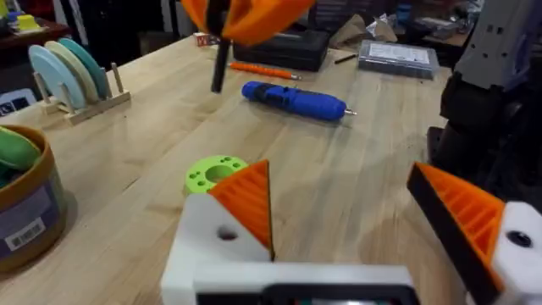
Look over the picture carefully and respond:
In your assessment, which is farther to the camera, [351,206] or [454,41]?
[454,41]

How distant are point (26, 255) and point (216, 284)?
299mm

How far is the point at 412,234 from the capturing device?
1.202 ft

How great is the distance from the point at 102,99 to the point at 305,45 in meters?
0.479

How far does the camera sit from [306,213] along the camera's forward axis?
1.261 feet

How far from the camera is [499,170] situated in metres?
0.399

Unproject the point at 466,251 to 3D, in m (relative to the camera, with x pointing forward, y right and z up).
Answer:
(0.146, 0.094, -0.045)

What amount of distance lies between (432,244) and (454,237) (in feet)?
0.757

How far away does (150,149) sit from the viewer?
0.478 meters

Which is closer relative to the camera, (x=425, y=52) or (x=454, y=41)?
(x=425, y=52)

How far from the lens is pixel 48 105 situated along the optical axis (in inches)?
21.46

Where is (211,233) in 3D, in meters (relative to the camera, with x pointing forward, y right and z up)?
(0.133, -0.025, -0.033)

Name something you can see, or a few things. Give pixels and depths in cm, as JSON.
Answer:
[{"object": "plate rack", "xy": [83, 114], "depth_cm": 53.3}, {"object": "thin black screw", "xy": [218, 59], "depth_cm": 11.7}]

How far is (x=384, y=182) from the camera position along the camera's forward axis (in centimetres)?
44.0

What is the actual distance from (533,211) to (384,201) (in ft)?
0.891

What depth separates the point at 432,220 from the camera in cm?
17.1

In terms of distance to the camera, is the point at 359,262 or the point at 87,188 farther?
the point at 87,188

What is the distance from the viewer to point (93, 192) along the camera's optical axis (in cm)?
39.7
